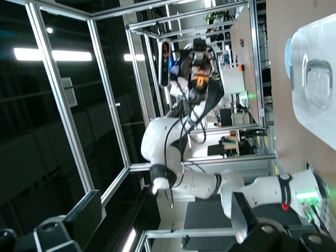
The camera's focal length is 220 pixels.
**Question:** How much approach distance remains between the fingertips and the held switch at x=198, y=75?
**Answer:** 0.376 metres

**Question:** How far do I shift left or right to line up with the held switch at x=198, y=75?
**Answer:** right by 0.051 metres

